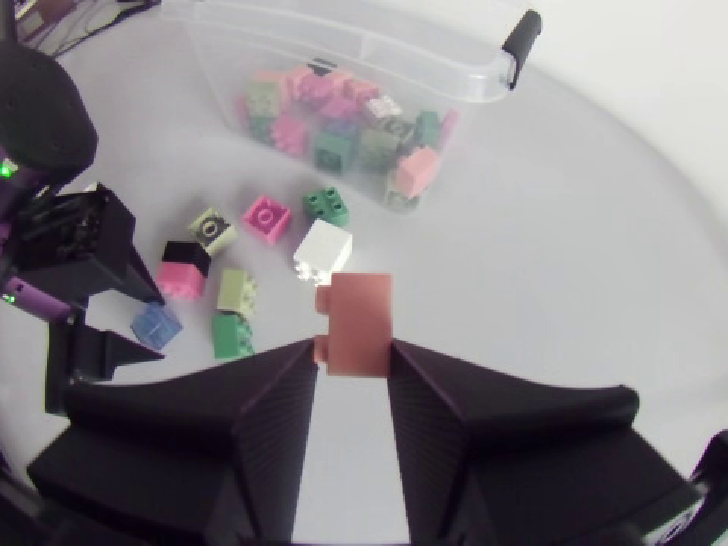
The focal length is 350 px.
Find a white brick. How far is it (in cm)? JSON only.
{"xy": [323, 247], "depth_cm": 26.3}
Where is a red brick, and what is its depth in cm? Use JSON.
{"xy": [363, 311], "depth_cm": 10.3}
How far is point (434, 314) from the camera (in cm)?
27.3
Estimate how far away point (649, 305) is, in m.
0.28
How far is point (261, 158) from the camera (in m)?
0.34
